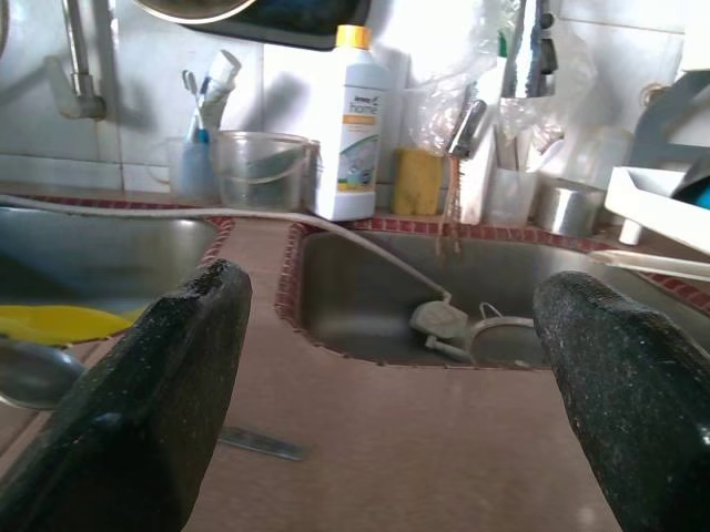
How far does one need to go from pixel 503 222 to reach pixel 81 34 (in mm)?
585

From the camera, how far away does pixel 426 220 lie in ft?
2.012

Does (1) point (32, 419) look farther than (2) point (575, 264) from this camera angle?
No

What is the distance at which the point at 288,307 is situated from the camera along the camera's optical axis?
0.335 m

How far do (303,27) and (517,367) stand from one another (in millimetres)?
464

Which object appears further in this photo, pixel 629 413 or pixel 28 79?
pixel 28 79

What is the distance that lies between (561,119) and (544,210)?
0.145m

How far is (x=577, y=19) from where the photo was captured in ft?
1.959

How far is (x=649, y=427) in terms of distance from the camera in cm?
6.4

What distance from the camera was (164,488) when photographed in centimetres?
6.1

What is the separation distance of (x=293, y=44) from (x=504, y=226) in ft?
1.221

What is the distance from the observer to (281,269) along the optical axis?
0.400 m

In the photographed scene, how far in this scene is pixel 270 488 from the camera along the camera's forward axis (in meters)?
0.179

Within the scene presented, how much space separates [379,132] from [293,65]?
154 millimetres

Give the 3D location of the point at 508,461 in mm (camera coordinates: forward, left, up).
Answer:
(204, -72, -94)

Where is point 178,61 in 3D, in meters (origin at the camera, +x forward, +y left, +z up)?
(0.575, 0.227, 0.255)

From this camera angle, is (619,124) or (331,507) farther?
(619,124)

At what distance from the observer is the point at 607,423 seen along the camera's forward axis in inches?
2.93

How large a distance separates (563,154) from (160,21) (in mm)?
558

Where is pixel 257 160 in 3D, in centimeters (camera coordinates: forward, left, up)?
(51.1, 11.0, 11.3)

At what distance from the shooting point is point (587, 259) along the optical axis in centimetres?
57.4

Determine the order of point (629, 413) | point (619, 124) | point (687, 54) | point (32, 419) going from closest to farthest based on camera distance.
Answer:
point (629, 413) < point (32, 419) < point (687, 54) < point (619, 124)

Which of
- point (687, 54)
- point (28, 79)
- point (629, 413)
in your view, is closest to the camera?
point (629, 413)
